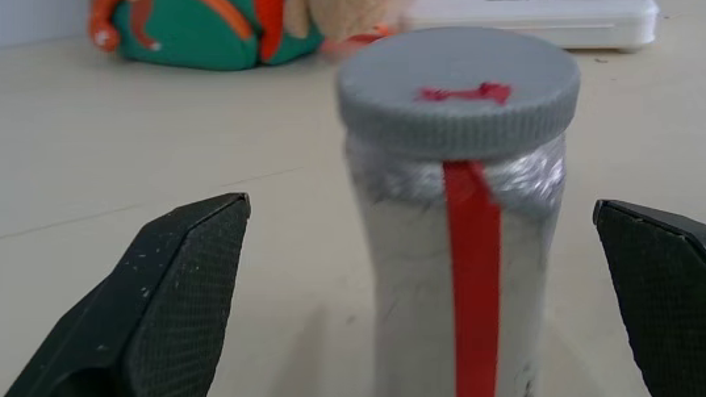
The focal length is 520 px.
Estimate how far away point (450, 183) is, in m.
0.09
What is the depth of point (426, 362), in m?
0.11
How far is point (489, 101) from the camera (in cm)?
8.3
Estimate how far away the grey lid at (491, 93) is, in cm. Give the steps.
Real span ≈ 4.2 cm
Edge pixels: (339, 93), (577, 93)
Span in the image = 577 - 339 = 238 px
Distance from the camera = focal length * real span / span in the image = 520 * 4.2 / 238 = 9.2 cm
